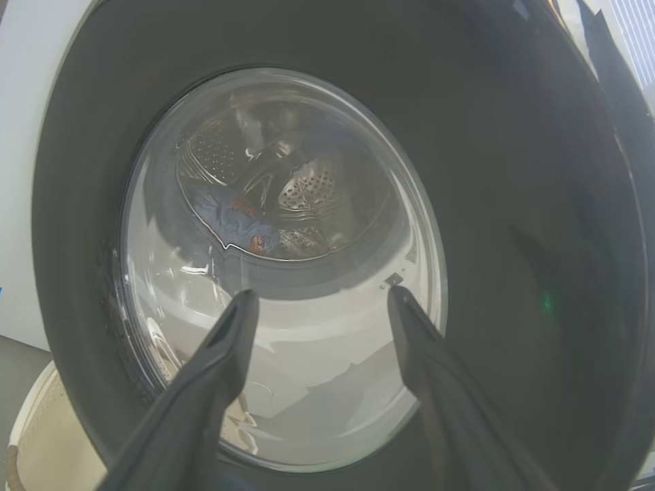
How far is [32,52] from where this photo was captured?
273 millimetres

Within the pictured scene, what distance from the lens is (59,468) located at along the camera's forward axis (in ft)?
1.404

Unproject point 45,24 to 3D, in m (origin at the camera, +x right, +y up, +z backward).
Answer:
(-0.238, 0.186, -0.264)

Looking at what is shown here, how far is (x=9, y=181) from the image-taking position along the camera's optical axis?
317mm

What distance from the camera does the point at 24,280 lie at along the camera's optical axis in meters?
0.389

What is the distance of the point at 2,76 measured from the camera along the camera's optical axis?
27.9 centimetres

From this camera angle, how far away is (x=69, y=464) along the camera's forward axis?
44.0cm

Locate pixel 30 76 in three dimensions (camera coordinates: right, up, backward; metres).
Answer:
(-0.263, 0.150, -0.281)

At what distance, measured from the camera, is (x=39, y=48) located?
0.272 meters

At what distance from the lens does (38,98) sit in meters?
0.289

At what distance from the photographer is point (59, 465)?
0.429 meters
